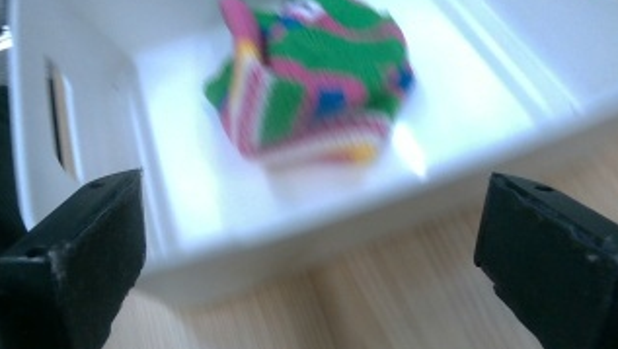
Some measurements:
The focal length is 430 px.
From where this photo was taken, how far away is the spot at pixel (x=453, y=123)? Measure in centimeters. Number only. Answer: 25
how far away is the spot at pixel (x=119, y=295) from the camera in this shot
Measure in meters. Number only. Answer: 0.08
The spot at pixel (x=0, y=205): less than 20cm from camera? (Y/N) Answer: N.
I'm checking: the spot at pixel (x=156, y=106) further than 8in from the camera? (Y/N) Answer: Y.
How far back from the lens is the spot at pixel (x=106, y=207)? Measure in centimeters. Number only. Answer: 7
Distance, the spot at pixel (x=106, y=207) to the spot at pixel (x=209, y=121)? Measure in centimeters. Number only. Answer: 19
